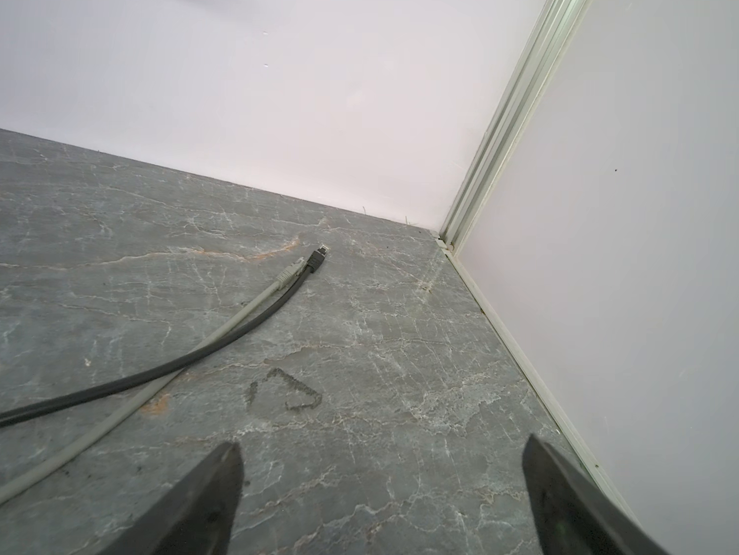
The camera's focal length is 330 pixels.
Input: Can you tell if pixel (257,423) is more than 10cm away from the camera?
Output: yep
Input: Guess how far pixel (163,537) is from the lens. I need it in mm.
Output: 65mm
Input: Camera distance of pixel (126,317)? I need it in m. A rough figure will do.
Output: 0.24m
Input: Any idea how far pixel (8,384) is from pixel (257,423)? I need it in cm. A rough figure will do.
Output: 13cm
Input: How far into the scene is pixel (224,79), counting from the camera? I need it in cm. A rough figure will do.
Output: 40cm
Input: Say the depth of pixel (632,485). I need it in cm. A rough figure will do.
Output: 30cm
